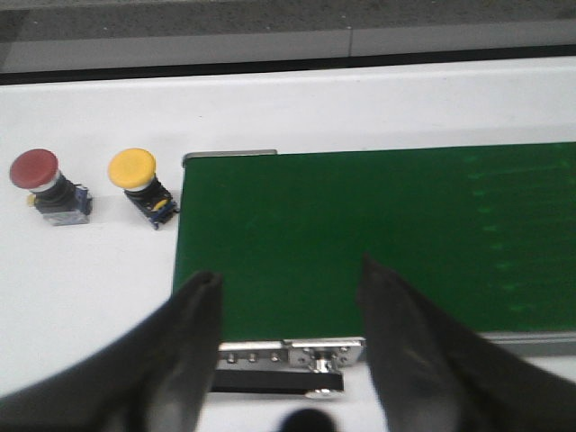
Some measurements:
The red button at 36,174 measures 3.7 cm across.
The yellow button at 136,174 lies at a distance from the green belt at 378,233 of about 19.6 cm.
